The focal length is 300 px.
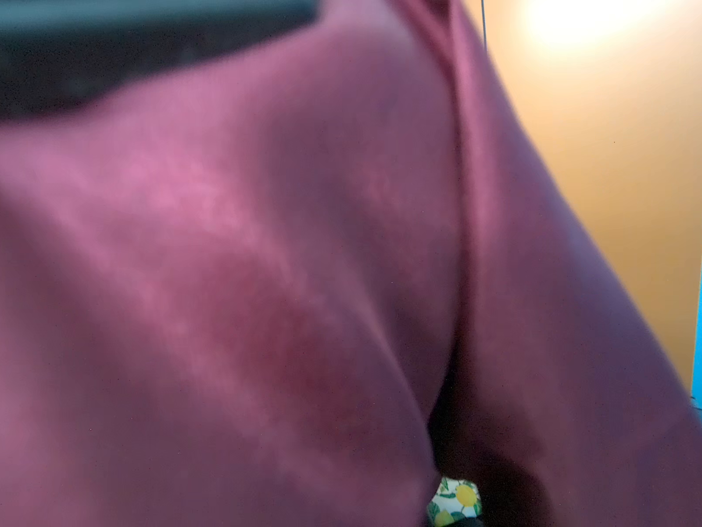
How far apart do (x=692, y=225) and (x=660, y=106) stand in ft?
0.38

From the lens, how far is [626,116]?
29.8 centimetres

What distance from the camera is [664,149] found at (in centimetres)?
28.5

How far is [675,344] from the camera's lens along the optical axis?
1.057 ft

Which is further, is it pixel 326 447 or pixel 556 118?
pixel 556 118

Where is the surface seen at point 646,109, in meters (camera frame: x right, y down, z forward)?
(0.301, -0.146, 0.286)

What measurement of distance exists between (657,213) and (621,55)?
158mm

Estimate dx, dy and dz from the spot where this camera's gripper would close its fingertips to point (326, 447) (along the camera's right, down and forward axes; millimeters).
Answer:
(-6, -22, -51)

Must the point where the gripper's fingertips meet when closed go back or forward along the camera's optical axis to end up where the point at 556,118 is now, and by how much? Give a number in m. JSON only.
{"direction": "forward", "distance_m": 0.248}

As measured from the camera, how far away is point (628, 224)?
0.32 metres

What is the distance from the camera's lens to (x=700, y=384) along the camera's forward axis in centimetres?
31.6

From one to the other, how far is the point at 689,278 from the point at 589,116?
19.1 cm

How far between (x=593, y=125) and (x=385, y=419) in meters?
0.42

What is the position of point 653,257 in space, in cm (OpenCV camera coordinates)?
(33.5, -0.6, 31.5)

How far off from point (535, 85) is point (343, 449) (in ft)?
1.47

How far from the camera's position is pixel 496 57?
1.221ft

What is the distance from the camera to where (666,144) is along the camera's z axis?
11.14 inches

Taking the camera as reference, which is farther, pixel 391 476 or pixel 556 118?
pixel 556 118

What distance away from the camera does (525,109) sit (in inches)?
14.40

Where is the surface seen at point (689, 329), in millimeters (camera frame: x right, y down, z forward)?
(368, 67, 310)

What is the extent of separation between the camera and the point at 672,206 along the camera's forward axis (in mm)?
293

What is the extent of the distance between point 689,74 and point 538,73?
5.26 inches

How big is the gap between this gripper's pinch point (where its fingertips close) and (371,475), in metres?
0.05
